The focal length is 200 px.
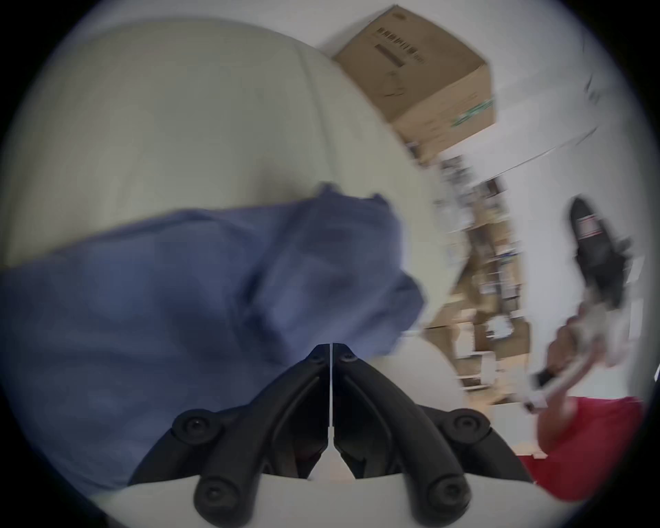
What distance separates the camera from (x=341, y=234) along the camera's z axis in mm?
144

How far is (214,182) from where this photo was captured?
0.405 ft

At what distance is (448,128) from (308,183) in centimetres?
91.3

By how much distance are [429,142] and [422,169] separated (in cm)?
26.5

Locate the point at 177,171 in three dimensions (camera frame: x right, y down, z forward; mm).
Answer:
(-112, -69, 104)

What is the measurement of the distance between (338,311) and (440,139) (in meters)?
1.06

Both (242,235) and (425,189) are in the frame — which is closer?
(242,235)

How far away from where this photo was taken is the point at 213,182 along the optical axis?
122 millimetres

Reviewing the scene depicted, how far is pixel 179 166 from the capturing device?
0.346 ft

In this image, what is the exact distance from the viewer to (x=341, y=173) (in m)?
0.24

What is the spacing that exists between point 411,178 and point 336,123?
1.017 ft

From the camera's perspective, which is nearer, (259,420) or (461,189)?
(259,420)

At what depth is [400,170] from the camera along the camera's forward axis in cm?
44.6

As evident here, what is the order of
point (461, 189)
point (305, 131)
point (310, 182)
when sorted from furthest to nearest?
point (461, 189) > point (305, 131) > point (310, 182)

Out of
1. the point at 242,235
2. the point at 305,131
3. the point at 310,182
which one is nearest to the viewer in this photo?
the point at 242,235

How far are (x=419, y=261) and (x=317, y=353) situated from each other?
31.3 cm

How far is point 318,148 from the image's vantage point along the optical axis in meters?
0.23

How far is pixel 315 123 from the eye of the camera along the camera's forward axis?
244 mm

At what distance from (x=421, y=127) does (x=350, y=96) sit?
0.39m

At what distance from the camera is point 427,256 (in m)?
0.39

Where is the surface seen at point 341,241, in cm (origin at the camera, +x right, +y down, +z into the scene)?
(0.8, -1.7, 14.2)

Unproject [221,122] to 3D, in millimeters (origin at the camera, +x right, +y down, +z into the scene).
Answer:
(-108, -141, 140)

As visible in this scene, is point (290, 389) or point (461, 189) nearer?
point (290, 389)
